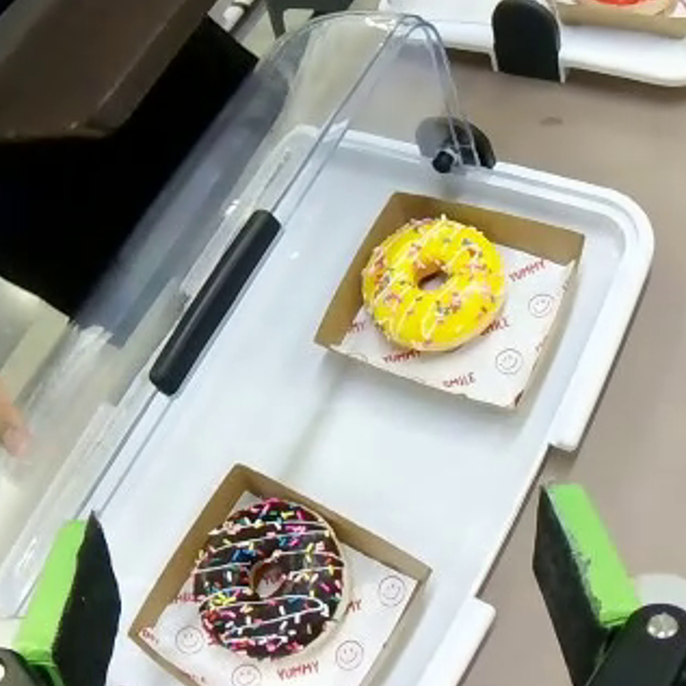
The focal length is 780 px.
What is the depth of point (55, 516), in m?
0.328
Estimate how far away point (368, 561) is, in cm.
44.2
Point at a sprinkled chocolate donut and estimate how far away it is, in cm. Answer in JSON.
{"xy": [278, 544], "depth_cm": 42.9}
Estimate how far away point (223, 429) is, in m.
0.522
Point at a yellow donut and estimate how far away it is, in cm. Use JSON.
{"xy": [423, 321], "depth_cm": 48.7}
